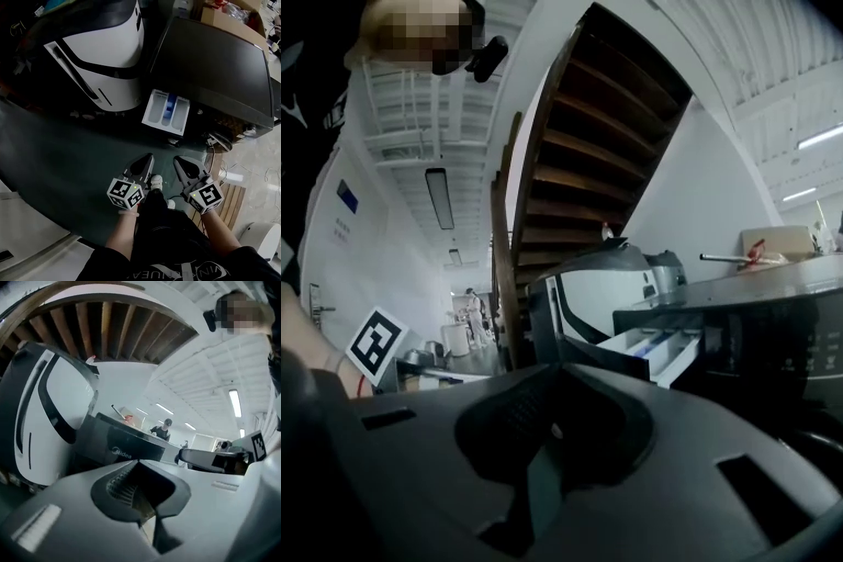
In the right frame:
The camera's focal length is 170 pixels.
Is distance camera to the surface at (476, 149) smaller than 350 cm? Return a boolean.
True
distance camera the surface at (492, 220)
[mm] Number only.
1617
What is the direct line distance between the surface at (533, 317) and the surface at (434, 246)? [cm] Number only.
359.9
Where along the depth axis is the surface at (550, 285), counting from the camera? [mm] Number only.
793
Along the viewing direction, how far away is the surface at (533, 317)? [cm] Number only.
93.4
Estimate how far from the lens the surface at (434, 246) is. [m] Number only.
3.113
